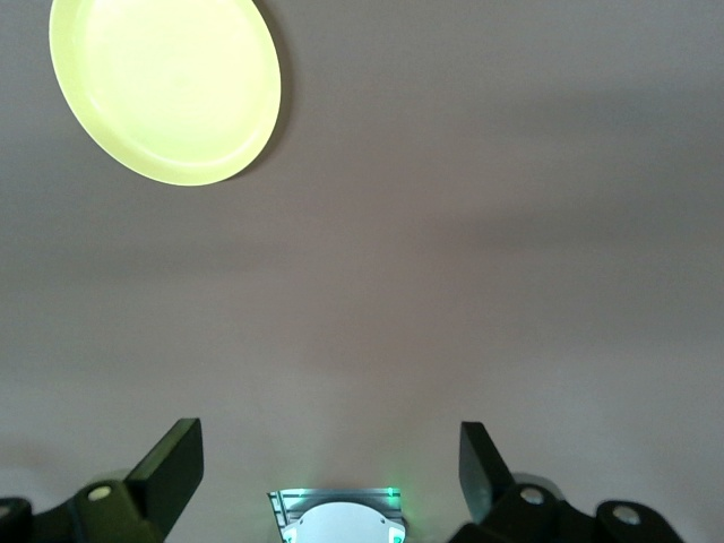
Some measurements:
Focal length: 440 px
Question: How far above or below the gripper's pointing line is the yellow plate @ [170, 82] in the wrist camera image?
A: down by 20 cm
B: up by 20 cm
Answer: B

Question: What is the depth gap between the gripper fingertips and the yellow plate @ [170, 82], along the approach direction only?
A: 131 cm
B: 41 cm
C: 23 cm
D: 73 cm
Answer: C

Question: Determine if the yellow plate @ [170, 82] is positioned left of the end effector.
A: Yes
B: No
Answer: A

